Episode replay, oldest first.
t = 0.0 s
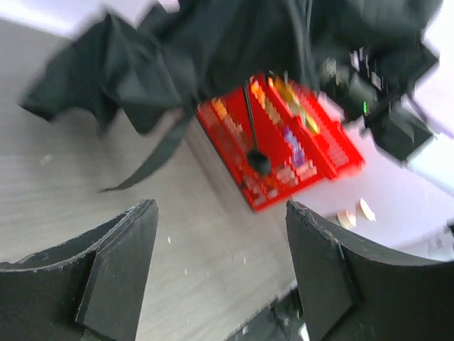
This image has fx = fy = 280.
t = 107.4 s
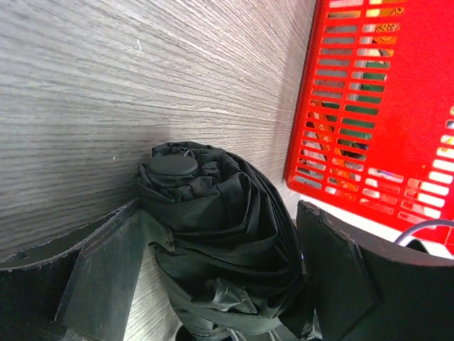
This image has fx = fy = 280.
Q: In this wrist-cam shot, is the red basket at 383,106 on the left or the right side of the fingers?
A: Right.
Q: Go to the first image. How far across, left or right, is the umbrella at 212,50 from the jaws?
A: 1.1 centimeters left, roughly.
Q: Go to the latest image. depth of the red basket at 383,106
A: 36.2 centimeters from the camera.
